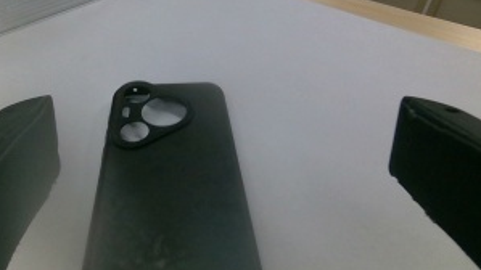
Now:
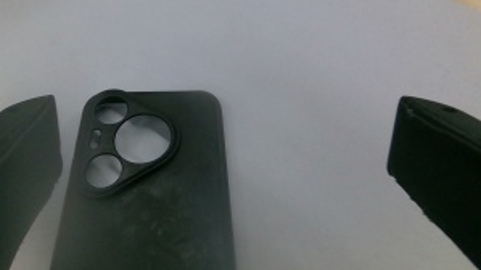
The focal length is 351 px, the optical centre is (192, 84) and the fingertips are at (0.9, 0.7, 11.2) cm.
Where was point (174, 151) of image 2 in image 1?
[189, 119]
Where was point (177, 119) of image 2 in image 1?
[190, 99]
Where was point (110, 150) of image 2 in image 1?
[138, 118]
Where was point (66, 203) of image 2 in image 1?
[105, 156]
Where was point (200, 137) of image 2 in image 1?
[209, 110]
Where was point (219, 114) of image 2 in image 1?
[223, 99]
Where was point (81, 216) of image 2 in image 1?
[118, 159]
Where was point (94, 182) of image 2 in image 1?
[127, 138]
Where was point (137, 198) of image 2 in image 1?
[162, 148]
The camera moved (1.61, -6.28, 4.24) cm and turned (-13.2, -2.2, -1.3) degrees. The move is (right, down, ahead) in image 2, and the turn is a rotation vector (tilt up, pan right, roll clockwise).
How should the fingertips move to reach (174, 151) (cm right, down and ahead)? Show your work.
Same point in image 1: (189, 119)
Lens distortion: small
Corrected for the turn = (189, 119) rotated by (13.2, 2.2, 1.3) degrees = (203, 38)
Shift in y = 38 - 151 = -113 px
Pixels from centre = 38 - 84 = -46 px
Depth = (focal length × move down - pixels from centre × move ahead) / shift = (351 × (-6.28) - (-46) × 4.24) / (-113) = (-2204.28 - (-195.04)) / (-113) = -2009.24 / (-113) = 17.8 cm
Right of the camera = (x - centre x) × depth / focal length = (174 - 192) × 17.8 / 351 = -0.9 cm
Down from the camera = (y - centre y) × depth / focal length = (151 - 84) × 17.8 / 351 = 3.4 cm
Offset = (right, down, depth) - fingertips = (-0.9, 3.4, 17.8) - (0.9, 0.7, 11.2) = (-1.8, 2.7, 6.6) cm
Between the fingers? no
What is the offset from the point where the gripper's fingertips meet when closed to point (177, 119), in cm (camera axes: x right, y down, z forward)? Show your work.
Same point in image 1: (190, 99)
Lens distortion: small
Corrected for the turn = (190, 99) rotated by (13.2, 2.2, 1.3) degrees = (204, 17)
Shift in y = 17 - 119 = -102 px
Pixels from centre = 17 - 84 = -67 px
Depth = (focal length × move down - pixels from centre × move ahead) / shift = (351 × (-6.28) - (-67) × 4.24) / (-102) = (-2204.28 - (-284.08)) / (-102) = -1920.2 / (-102) = 18.8 cm
Right of the camera = (x - centre x) × depth / focal length = (177 - 192) × 18.8 / 351 = -0.8 cm
Down from the camera = (y - centre y) × depth / focal length = (119 - 84) × 18.8 / 351 = 1.9 cm
Offset = (right, down, depth) - fingertips = (-0.8, 1.9, 18.8) - (0.9, 0.7, 11.2) = (-1.7, 1.2, 7.6) cm
Between the fingers? no
